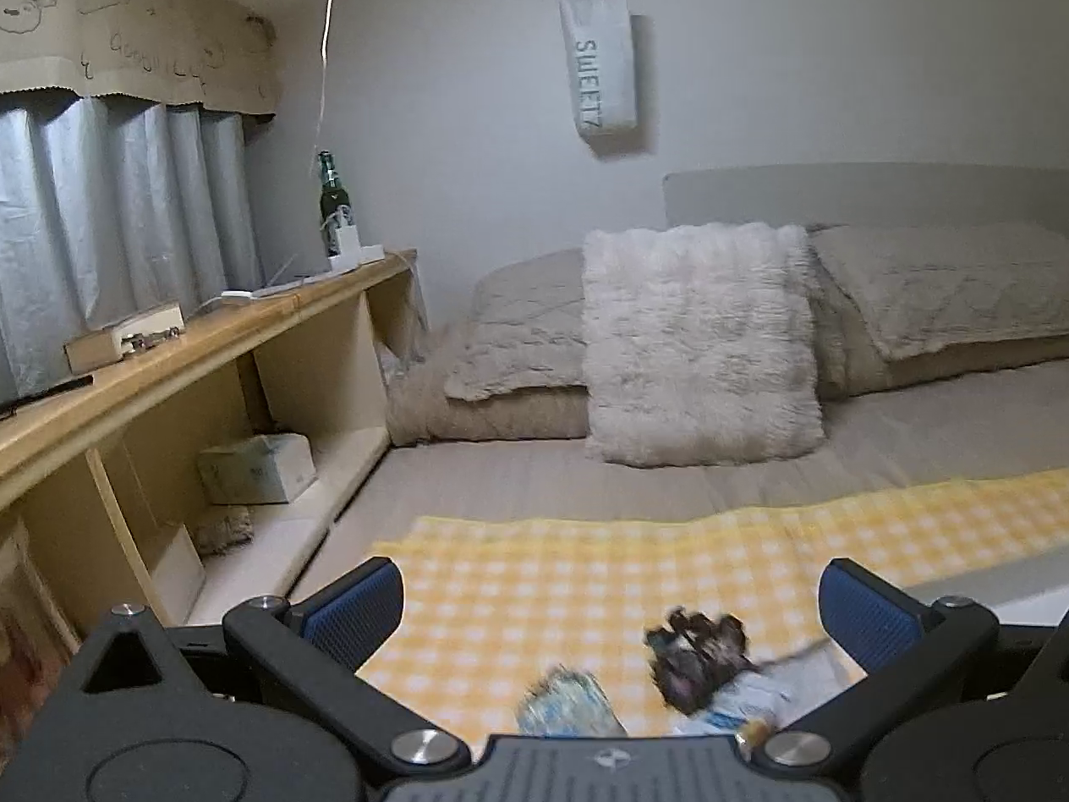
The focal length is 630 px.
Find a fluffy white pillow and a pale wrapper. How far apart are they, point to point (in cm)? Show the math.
Fluffy white pillow: at (698, 349), depth ≈ 90.4 cm
Pale wrapper: at (761, 696), depth ≈ 45.6 cm
Offset in the image plane ≈ 31.9 cm
Depth offset = 90.4 - 45.6 = 44.8 cm
Straight-line distance = √(offset in the image plane² + depth offset²) = √(31.9² + 44.8²) = 55.0 cm
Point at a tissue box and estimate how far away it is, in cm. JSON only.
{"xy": [258, 468], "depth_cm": 80.3}
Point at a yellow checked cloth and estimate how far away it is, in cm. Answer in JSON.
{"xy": [613, 578], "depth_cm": 67.4}
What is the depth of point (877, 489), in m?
0.760
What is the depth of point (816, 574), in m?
0.633
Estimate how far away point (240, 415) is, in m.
0.980
